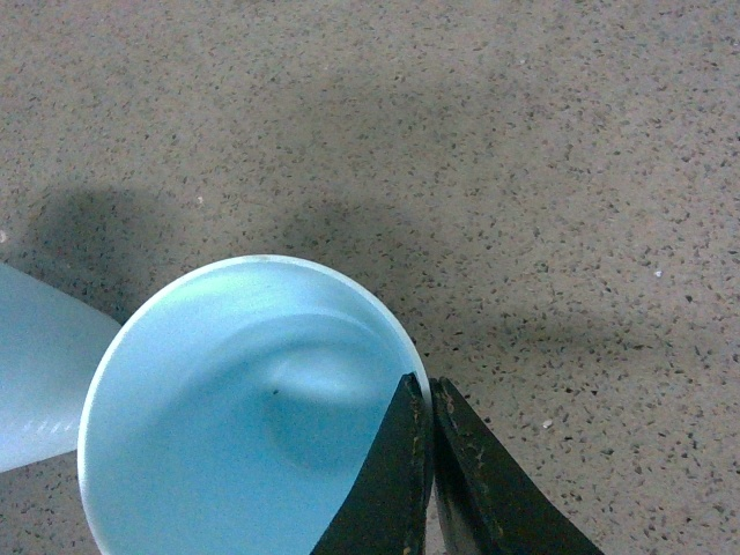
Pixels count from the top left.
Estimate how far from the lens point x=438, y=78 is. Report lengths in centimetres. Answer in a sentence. Point x=438, y=78 is at a depth of 20.7 centimetres.
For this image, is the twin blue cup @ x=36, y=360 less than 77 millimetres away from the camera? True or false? False.
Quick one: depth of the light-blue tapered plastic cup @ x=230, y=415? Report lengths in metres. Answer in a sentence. From the lens, the light-blue tapered plastic cup @ x=230, y=415 is about 0.146 metres away.
